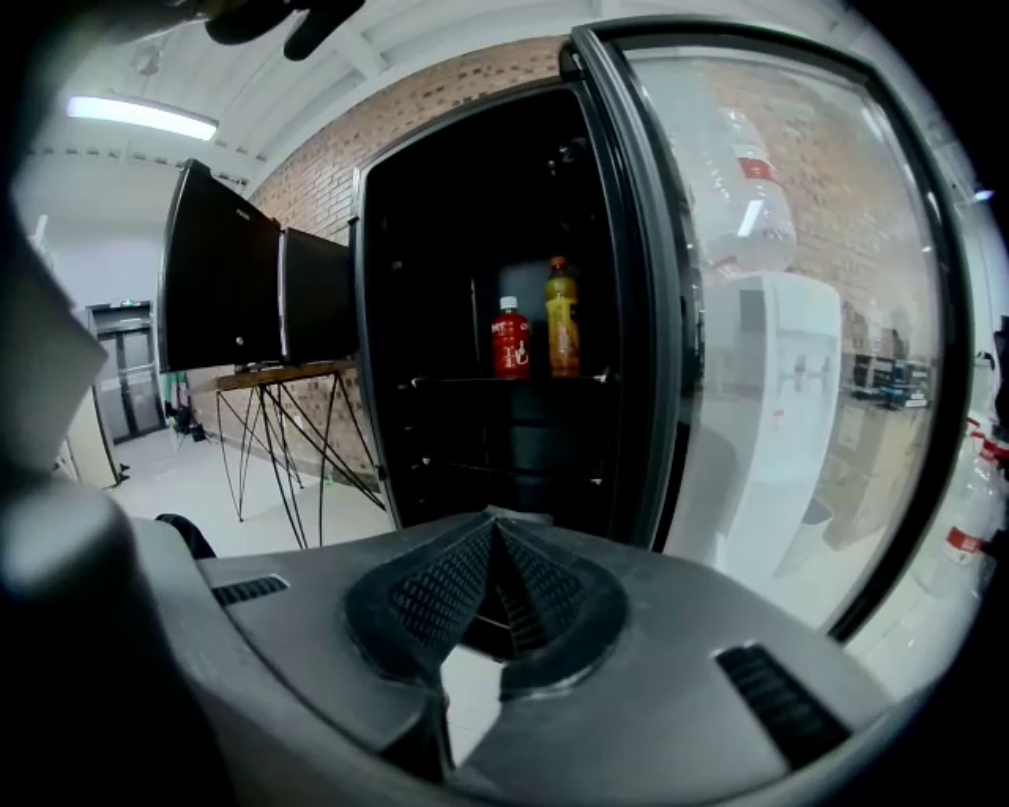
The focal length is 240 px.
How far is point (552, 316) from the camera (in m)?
0.417
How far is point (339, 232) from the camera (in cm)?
102.4
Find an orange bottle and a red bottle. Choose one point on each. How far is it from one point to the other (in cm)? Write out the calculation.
Orange bottle: at (560, 320), depth: about 41.1 cm
Red bottle: at (510, 339), depth: about 41.2 cm
Gap in the image plane: about 9.8 cm
Depth gap = 41.2 - 41.1 = 0.1 cm
Straight-line distance = sqrt(gap in the image plane^2 + depth gap^2) = sqrt(9.8^2 + 0.1^2) = 9.8 cm
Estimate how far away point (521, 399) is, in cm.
57.6
